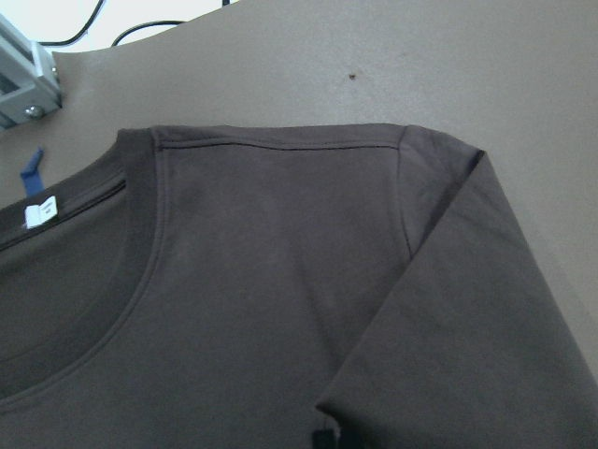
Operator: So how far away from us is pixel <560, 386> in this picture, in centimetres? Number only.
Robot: 18.2
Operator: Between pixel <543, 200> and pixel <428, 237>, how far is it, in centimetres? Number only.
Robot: 5.8
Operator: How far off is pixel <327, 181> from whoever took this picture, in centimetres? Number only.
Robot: 22.1
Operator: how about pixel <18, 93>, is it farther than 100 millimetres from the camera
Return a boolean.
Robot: True
